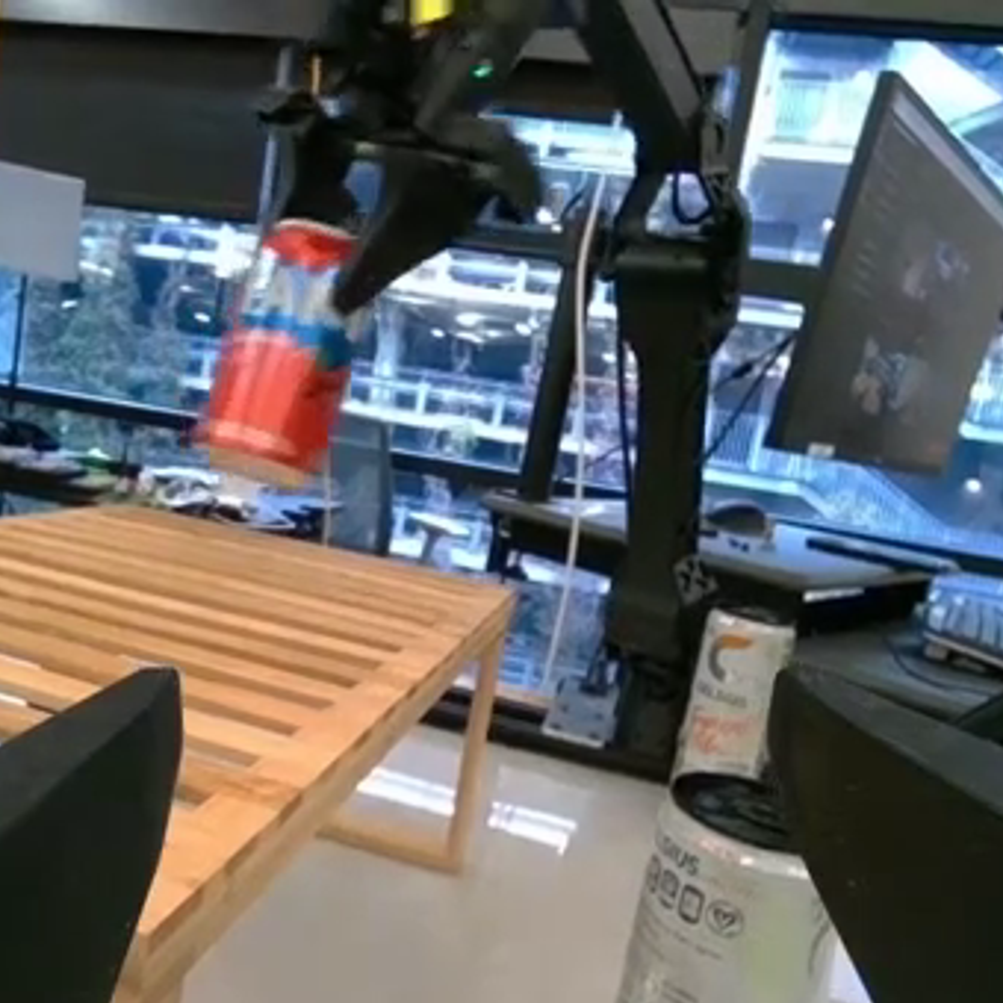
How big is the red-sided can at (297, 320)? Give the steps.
Real size: about 12.3 cm
Opposite edges: (253, 475), (324, 226)
Apparent size = sqrt((324 - 253)^2 + (475 - 226)^2) = 259 px
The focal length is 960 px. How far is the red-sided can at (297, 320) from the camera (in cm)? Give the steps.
Depth = focal length * real size / apparent size = 960 * 12.3 / 259 = 45.6 cm
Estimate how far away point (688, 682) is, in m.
0.74
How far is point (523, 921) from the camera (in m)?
0.51
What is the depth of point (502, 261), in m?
3.29
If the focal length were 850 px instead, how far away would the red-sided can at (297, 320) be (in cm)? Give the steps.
Depth = focal length * real size / apparent size = 850 * 12.3 / 259 = 40.4 cm
